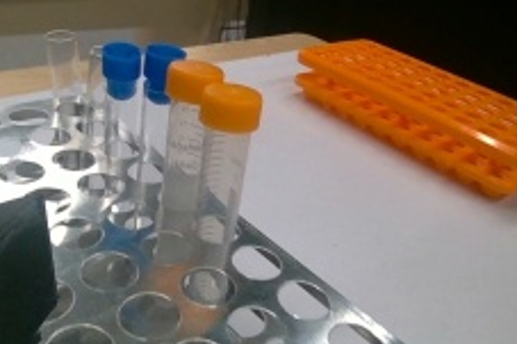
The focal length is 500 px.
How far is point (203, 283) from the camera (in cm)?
16.9
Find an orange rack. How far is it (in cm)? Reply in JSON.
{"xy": [483, 137], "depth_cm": 38.9}
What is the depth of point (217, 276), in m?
0.173
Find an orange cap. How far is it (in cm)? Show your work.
Position in the image: (231, 103)
Edges: (201, 103), (260, 113)
Size in pixels = √((260 − 201)² + (113 − 103)²) = 60 px
True size ≈ 2.0 cm
Distance = focal length × true size / size in pixels = 500 × 2.0 / 60 = 16.7 cm
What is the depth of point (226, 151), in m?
0.170
